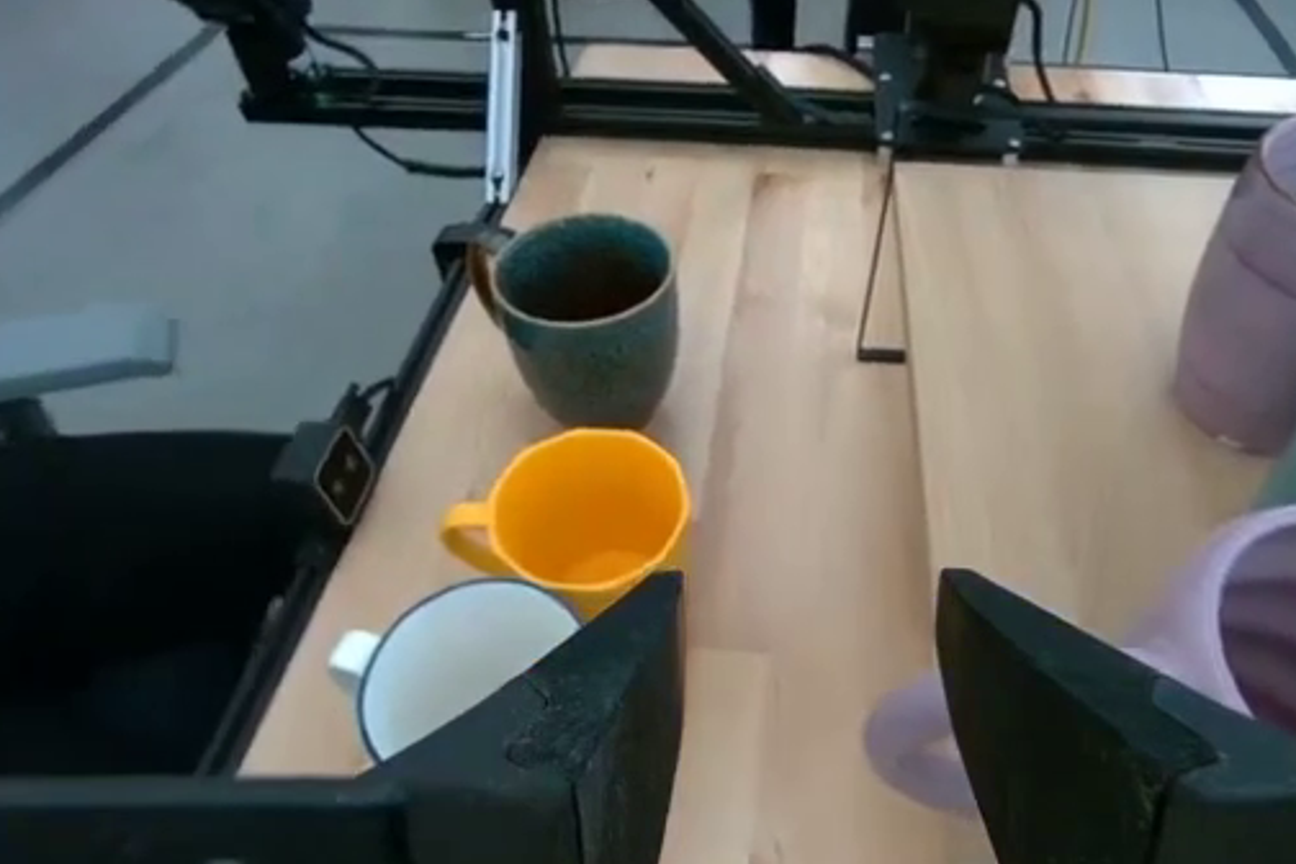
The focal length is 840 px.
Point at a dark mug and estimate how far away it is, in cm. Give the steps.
Position in the image: (574, 281)
Edge pixels: (495, 321), (677, 321)
Apparent size = 677 - 495 = 182 px
Actual size ~ 9.7 cm
Distance = focal length * actual size / apparent size = 840 * 9.7 / 182 = 44.8 cm
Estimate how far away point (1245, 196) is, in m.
0.274
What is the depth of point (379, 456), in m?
0.512
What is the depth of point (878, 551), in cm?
47.3
